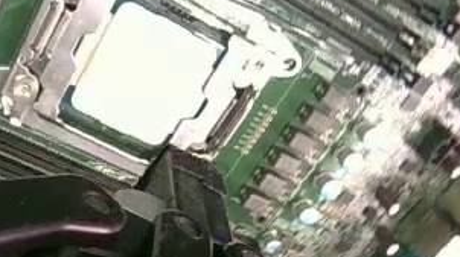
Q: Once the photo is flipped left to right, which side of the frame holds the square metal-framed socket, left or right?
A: right
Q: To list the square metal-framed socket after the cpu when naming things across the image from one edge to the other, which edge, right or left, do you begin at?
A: right
